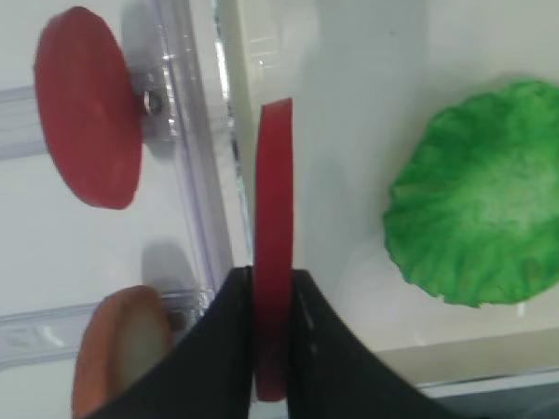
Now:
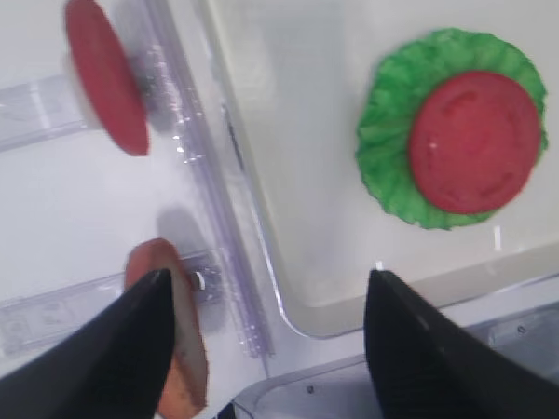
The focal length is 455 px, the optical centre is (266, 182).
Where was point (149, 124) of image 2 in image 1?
[146, 150]
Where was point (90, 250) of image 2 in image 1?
[69, 278]
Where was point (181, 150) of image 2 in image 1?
[178, 181]
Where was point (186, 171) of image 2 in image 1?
[182, 204]
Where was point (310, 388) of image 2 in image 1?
out of view
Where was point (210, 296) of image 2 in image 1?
hidden
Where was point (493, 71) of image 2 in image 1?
out of view
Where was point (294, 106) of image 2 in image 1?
[317, 145]
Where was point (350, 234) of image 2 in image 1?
[365, 293]
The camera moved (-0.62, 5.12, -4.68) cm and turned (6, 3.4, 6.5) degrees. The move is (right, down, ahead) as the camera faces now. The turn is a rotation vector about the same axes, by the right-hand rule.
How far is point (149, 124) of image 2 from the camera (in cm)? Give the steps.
Match in image 1: (146, 150)
Lens distortion: small
Corrected for the turn = (146, 150) rotated by (-6, -3.4, -6.5) degrees = (117, 213)
Shift in y = 213 - 124 = 89 px
Pixels from centre = 213 - 182 = 31 px
Depth = (focal length * move down - pixels from centre * move ahead) / shift = (455 * 5.12 - 31 * (-4.68)) / 89 = (2329.6 - (-145.08)) / 89 = 2474.68 / 89 = 27.8 cm
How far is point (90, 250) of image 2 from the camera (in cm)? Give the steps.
Match in image 1: (69, 278)
Lens distortion: small
Corrected for the turn = (69, 278) rotated by (-6, -3.4, -6.5) degrees = (45, 357)
Shift in y = 357 - 250 = 107 px
Pixels from centre = 357 - 182 = 175 px
Depth = (focal length * move down - pixels from centre * move ahead) / shift = (455 * 5.12 - 175 * (-4.68)) / 107 = (2329.6 - (-819)) / 107 = 3148.6 / 107 = 29.4 cm
